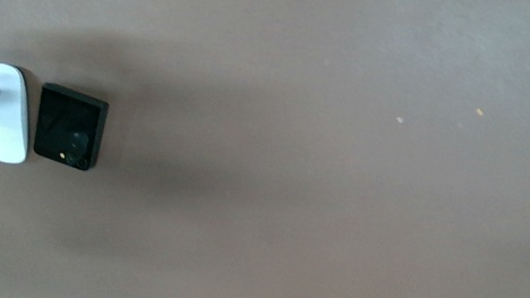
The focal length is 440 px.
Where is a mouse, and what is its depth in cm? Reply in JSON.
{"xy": [1, 111], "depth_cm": 49.4}
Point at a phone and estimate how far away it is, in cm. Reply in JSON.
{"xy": [69, 128], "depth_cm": 49.1}
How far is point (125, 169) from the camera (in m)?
0.514
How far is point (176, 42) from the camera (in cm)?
46.5
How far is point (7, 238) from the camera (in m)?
0.560
